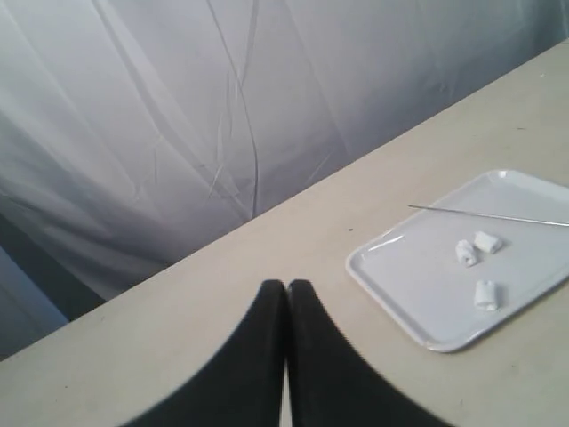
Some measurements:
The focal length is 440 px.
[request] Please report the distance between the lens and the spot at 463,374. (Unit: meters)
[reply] 0.378 meters
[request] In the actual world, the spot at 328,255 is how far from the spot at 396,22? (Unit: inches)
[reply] 20.7 inches
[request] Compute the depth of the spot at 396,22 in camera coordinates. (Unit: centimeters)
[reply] 86.4 centimeters
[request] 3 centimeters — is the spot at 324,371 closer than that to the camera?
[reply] No
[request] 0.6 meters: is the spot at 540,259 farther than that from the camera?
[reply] No
